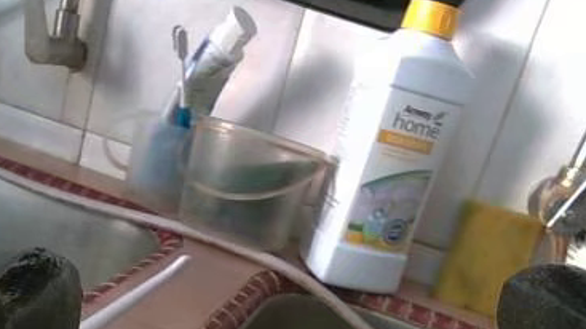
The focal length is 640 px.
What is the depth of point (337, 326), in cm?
52.3
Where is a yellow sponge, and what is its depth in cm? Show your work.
Position in the image: (495, 240)
Edges: (471, 309), (506, 210)
Apparent size = sqrt((506 - 471)^2 + (309 - 210)^2) = 105 px
True size ≈ 9.0 cm
Depth = focal length * true size / apparent size = 640 * 9.0 / 105 = 54.9 cm
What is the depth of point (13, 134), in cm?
69.3
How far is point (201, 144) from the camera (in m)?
0.512
